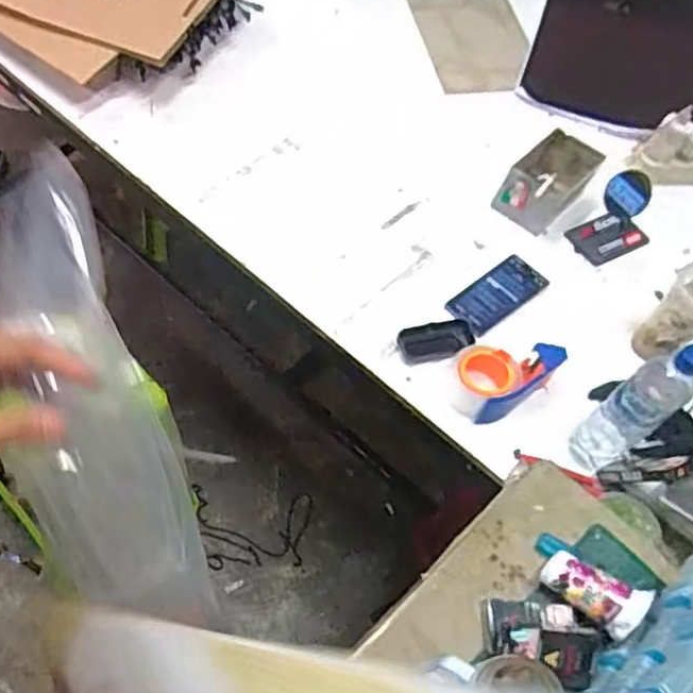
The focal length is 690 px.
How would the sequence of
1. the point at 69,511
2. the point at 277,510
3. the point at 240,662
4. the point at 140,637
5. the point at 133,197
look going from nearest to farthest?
1. the point at 240,662
2. the point at 140,637
3. the point at 69,511
4. the point at 277,510
5. the point at 133,197

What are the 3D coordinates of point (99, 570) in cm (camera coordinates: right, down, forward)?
(-19.6, 17.6, 49.9)

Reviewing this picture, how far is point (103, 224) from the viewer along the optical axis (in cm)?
206.2

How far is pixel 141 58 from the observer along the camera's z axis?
4.208 ft

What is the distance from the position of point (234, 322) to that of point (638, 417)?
3.630 feet

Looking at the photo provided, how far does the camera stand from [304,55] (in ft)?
4.74

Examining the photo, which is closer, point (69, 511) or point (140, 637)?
point (140, 637)

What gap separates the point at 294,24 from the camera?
150.3 centimetres

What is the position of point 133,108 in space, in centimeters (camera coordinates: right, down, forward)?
(-39.4, -41.6, 127.0)

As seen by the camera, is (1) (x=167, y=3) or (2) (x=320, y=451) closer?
(1) (x=167, y=3)

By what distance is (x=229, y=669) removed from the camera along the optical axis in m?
0.37

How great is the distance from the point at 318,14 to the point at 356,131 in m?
0.33

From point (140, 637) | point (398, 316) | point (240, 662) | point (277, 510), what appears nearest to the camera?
point (240, 662)

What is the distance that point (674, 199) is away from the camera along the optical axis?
1344 mm

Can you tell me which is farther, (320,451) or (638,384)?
(320,451)

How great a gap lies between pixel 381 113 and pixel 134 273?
0.79 meters

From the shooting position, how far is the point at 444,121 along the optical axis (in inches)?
55.76

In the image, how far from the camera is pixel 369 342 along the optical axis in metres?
1.07

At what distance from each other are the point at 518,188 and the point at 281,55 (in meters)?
0.54

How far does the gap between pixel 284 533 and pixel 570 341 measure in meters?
0.78

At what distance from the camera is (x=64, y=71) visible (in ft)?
4.26

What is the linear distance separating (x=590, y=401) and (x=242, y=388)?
93.8 cm

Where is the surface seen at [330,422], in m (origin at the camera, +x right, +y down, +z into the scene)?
(-0.056, 0.198, 1.737)
